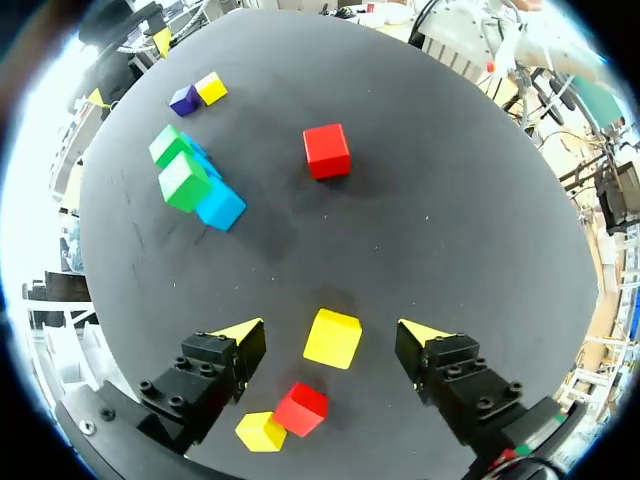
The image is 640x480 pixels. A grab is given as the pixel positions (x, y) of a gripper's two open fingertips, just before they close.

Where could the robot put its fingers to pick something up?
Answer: [[296, 164], [358, 152]]

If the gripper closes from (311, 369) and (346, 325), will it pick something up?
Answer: No

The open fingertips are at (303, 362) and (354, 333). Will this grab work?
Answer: No

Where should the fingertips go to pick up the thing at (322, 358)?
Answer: [[299, 322], [368, 343]]

